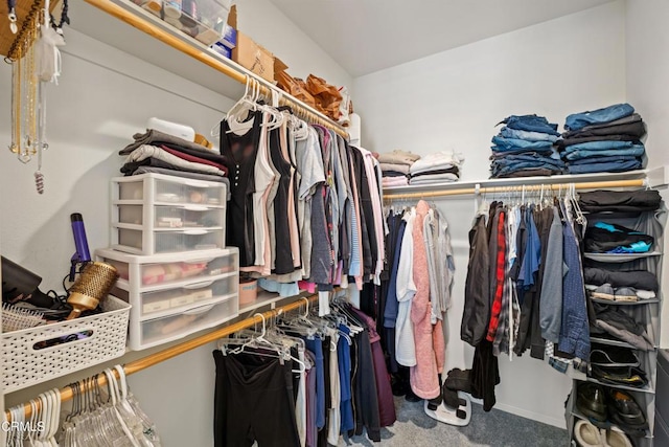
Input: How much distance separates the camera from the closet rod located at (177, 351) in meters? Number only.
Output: 1.19
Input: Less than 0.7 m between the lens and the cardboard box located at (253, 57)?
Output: no
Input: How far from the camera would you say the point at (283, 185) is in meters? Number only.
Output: 1.38
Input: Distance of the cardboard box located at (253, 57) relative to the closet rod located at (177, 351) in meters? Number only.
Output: 1.21
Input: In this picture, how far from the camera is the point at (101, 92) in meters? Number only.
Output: 1.25
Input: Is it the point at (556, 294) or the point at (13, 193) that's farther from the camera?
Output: point at (556, 294)
